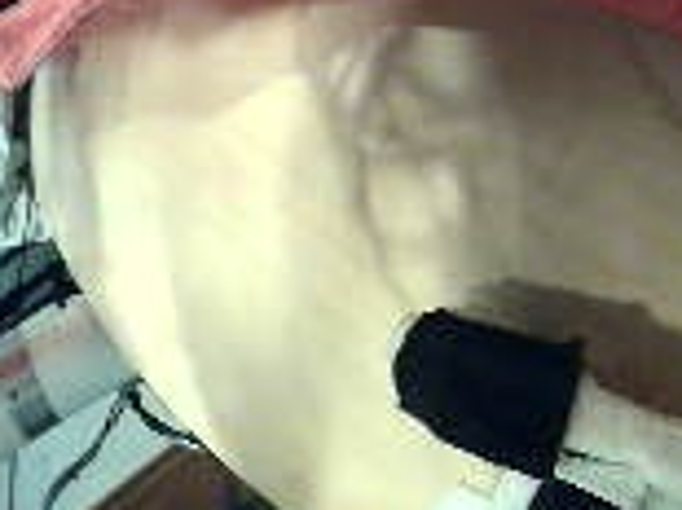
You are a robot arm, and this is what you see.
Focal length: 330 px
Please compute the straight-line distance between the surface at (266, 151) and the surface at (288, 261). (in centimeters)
It's about 2.4 centimeters.
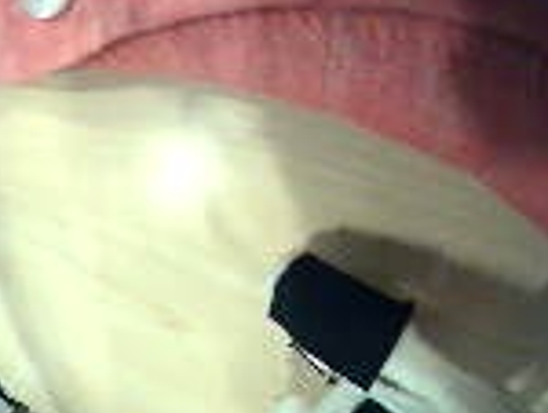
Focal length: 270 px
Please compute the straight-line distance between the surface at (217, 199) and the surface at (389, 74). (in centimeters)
It's about 4.3 centimeters.
